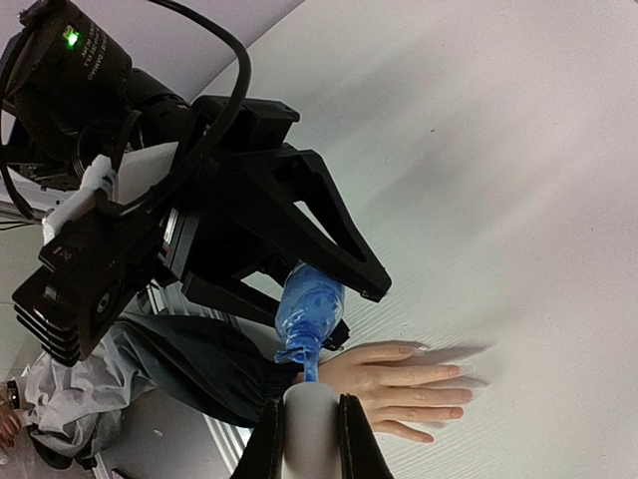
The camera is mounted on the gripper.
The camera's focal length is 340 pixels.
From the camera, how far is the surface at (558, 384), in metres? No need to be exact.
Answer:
0.25 metres
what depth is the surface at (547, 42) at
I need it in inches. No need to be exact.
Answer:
12 inches
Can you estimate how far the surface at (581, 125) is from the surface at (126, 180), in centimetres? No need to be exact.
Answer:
40 centimetres
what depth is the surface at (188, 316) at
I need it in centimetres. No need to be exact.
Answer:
44 centimetres
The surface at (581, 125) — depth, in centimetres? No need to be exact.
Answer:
27 centimetres
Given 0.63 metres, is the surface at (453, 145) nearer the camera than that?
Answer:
yep
